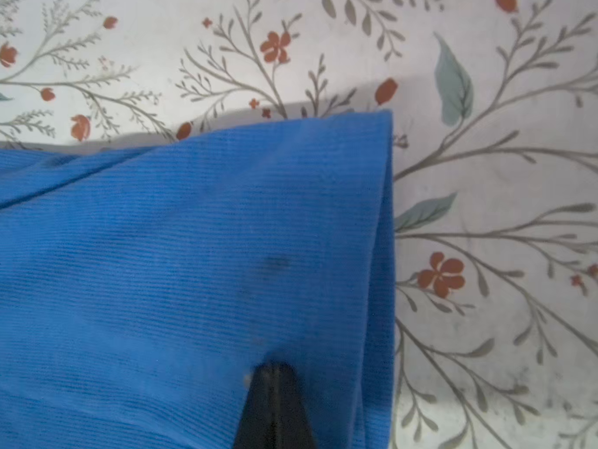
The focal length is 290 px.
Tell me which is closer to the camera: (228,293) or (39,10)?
(228,293)

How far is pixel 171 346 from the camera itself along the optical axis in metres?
0.109

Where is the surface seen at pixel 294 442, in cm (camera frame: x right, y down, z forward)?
(-0.1, 4.4, 6.5)

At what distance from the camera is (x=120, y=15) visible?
126mm

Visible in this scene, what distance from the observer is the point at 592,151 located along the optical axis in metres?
0.110

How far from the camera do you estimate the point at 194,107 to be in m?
0.124

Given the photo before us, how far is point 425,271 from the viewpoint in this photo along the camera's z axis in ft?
0.381

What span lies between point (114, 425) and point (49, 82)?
0.497 ft

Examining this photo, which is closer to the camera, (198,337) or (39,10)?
(198,337)

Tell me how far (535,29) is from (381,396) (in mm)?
137

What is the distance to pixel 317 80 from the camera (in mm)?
119

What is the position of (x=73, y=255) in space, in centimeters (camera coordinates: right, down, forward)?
(-9.5, 1.2, 11.5)

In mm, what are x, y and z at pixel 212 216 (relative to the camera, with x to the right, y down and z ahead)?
(-33, -3, 109)

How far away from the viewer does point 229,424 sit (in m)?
0.107

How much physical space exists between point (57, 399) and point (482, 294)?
18.0cm

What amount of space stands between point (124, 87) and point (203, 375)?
122 millimetres

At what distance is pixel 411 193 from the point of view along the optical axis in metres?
0.116

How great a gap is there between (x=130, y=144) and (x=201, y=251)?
0.062 metres

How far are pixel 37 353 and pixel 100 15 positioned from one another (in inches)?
5.79

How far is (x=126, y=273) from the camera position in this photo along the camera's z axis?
112mm
